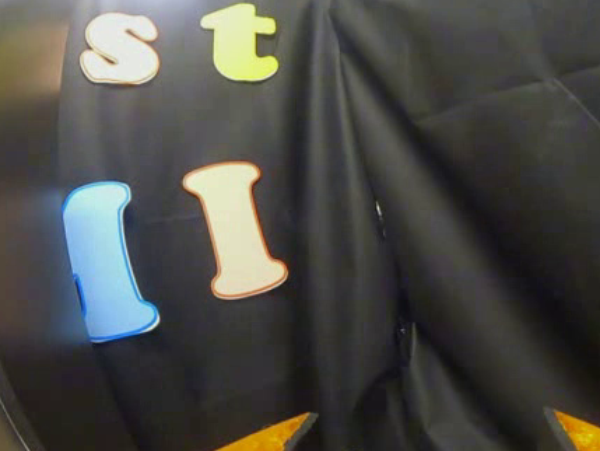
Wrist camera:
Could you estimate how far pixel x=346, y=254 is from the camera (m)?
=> about 1.047 m
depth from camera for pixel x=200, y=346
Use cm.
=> about 85.2 cm
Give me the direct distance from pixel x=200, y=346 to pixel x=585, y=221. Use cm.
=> about 73.8 cm
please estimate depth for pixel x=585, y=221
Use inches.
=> about 20.6 in
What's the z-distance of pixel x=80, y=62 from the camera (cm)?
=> about 80.1 cm
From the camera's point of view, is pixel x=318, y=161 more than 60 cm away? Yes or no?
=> yes
